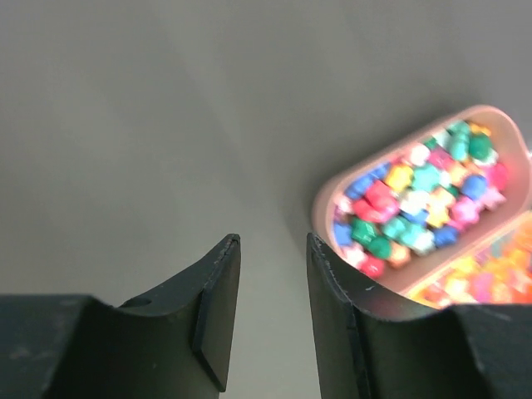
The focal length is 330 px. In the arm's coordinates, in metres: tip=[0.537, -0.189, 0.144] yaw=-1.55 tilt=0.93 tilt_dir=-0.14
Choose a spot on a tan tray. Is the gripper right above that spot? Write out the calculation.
Tan tray: at (507, 137)
Spot straight below the gripper: (242, 229)
Gap right in the picture ~ 0.227 m
Gap up in the picture ~ 0.079 m
Picture right, in the arm's axes = (cos(yaw), sin(yaw)) = (cos(-1.55), sin(-1.55)) = (0.021, -1.000)
Picture up, in the arm's axes = (-sin(yaw), cos(yaw)) = (1.000, 0.021)
Move = gap right * picture right + gap up * picture up = 0.227 * (0.021, -1.000) + 0.079 * (1.000, 0.021) = (0.084, -0.225) m
Target = tip + move = (0.537, -0.189) + (0.084, -0.225) = (0.621, -0.414) m
Length of the move = sqrt(0.084**2 + (-0.225)**2) = 0.240 m
Lined up (within 0.02 m)? 0.240 >= 0.02, so no
